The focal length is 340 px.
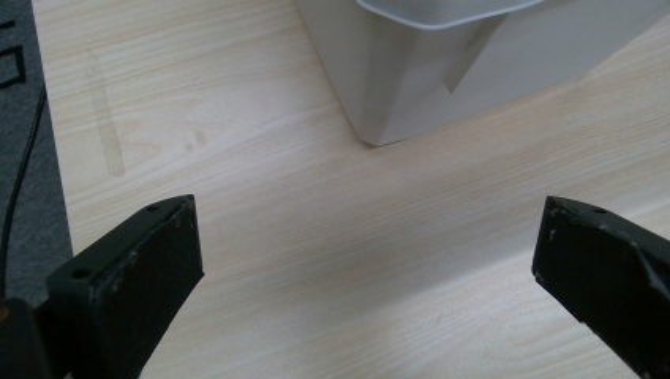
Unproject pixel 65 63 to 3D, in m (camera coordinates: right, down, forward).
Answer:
(-0.171, -0.080, 0.215)

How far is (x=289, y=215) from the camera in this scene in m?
0.193

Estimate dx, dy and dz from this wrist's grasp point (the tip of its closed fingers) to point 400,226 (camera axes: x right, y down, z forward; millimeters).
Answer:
(27, 13, 78)

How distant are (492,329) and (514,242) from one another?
0.048 meters

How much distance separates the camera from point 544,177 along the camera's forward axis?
0.198 metres

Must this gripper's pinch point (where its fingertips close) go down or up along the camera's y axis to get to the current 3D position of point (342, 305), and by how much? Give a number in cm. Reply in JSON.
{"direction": "down", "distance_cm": 5.4}

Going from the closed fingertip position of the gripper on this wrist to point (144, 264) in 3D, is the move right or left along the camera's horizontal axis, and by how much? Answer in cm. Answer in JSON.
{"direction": "left", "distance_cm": 4.9}

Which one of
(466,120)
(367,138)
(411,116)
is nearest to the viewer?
(411,116)

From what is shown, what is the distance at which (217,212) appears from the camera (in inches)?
7.62

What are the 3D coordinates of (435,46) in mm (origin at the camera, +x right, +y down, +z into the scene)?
(30, -43, 102)

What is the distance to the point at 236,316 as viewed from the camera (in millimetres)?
181

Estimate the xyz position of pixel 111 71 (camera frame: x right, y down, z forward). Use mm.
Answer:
(-141, -74, 214)

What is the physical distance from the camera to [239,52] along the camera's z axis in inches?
8.55

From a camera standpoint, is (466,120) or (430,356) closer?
(430,356)

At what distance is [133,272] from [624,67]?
0.283 m

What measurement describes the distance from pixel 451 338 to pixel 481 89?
0.126m

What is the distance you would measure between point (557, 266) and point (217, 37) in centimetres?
22.2

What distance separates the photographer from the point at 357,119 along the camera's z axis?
0.173 m

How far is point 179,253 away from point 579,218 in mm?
95

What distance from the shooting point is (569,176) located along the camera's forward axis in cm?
19.8

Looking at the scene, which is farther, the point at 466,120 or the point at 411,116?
the point at 466,120

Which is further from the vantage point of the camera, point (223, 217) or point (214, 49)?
point (214, 49)

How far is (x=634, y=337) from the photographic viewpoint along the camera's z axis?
67 mm

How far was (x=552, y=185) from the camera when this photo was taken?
197 mm

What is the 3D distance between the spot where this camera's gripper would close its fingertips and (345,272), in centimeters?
8.2

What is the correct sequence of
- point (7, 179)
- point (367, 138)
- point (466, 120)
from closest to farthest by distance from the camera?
point (367, 138) < point (466, 120) < point (7, 179)

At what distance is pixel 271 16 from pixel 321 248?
0.154m
